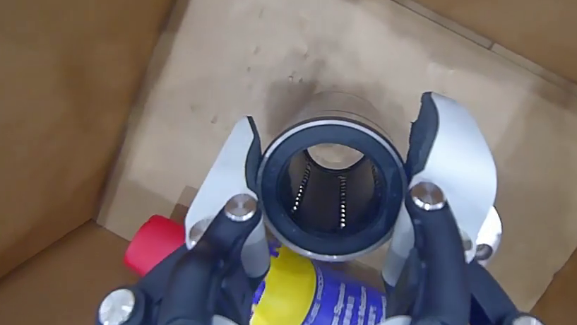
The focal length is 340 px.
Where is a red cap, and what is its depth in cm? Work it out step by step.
Position in the image: (151, 243)
Edge pixels: (125, 264), (177, 222)
Span in pixels = √((177 − 125)² + (264 − 222)²) = 67 px
Actual span ≈ 3.5 cm
Distance from the camera = focal length × actual span ÷ span in pixels = 340 × 3.5 ÷ 67 = 17.8 cm
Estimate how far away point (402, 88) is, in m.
0.196
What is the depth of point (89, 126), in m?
0.185
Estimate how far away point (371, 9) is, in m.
0.191
